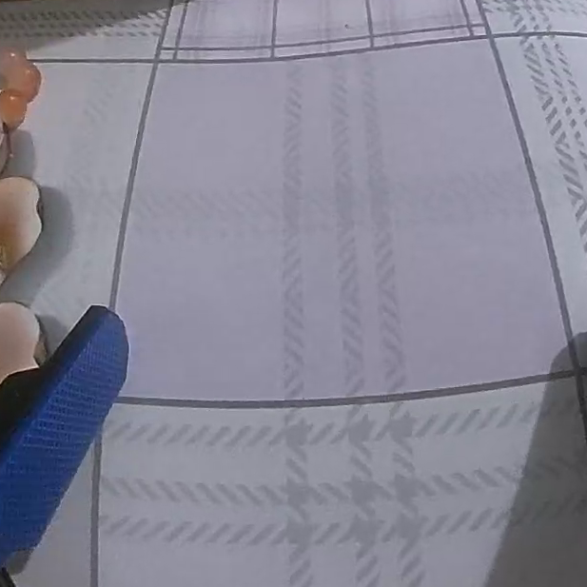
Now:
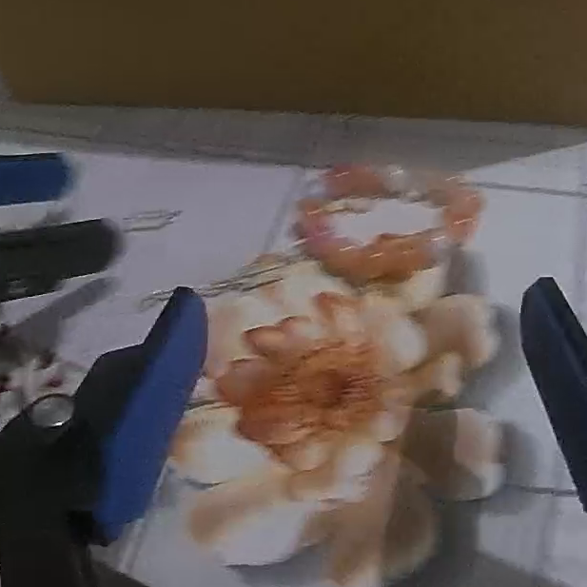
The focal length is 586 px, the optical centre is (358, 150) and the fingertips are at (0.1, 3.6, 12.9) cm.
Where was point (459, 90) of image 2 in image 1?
out of view
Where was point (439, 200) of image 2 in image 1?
[2, 80]
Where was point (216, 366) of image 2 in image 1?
out of view
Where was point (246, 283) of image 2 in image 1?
out of view
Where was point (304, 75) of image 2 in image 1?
out of view
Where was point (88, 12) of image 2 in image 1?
out of view
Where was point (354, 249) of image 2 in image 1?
out of view
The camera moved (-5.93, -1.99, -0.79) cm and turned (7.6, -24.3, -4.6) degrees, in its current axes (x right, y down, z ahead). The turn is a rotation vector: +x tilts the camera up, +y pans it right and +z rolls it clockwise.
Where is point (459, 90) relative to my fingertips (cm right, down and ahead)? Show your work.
Match in image 1: out of view, so can't triangulate
Depth by eye ≈ 20.6 cm
Right of the camera = (x − centre x) × depth ÷ focal length = (459 − 358) × 20.6 ÷ 586 = 3.6 cm
Down from the camera = (y − centre y) × depth ÷ focal length = (90 − 150) × 20.6 ÷ 586 = -2.1 cm
Offset = (right, down, depth) − fingertips = (3.6, -2.1, 20.6) − (0.1, 3.6, 12.9) = (3.5, -5.7, 7.7) cm
Would closing now pinch that exact spot? no
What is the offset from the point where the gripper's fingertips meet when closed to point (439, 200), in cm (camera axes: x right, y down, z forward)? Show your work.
Match in image 1: (2, 80)
Lens distortion: too large to triangulate
Depth by eye ≈ 19.1 cm
Right of the camera = (x − centre x) × depth ÷ focal length = (439 − 358) × 19.1 ÷ 586 = 2.6 cm
Down from the camera = (y − centre y) × depth ÷ focal length = (200 − 150) × 19.1 ÷ 586 = 1.6 cm
Offset = (right, down, depth) − fingertips = (2.6, 1.6, 19.1) − (0.1, 3.6, 12.9) = (2.5, -2.0, 6.2) cm
Would closing now pinch that exact spot? no
